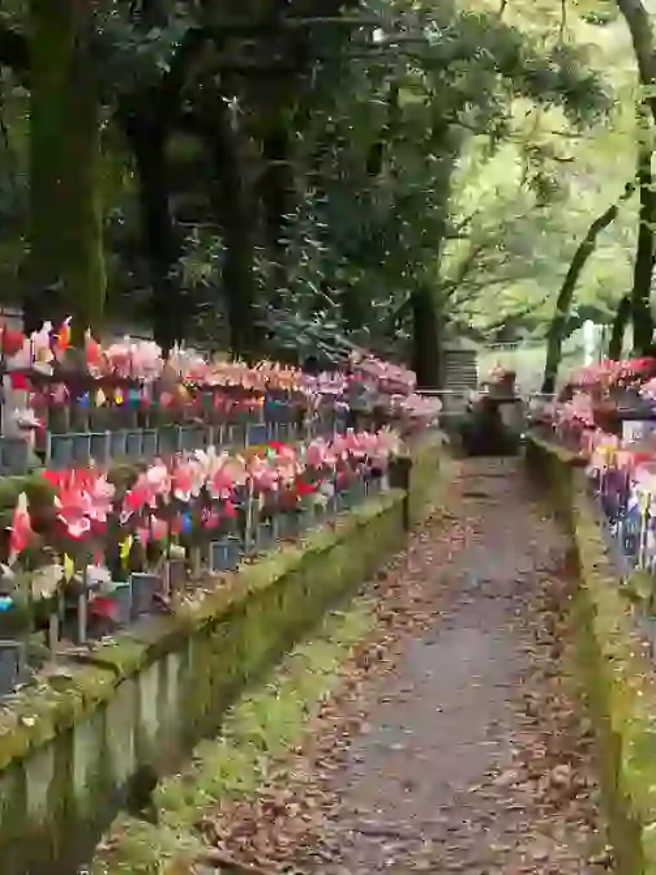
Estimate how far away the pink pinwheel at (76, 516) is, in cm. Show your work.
Opposite edges: (73, 487), (73, 538)
Physical size ≈ 18.3 cm
Apparent size = 538 − 487 = 51 px
Focal length ≈ 1580 px
Depth = focal length × physical size / apparent size = 1580 × 18.3 / 51 = 566.9 cm
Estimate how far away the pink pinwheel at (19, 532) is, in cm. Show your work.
Opposite edges: (21, 492), (16, 559)
Physical size ≈ 21.7 cm
Apparent size = √((21 − 16)² + (559 − 492)²) = 67 px
Depth = focal length × physical size / apparent size = 1580 × 21.7 / 67 = 511.7 cm
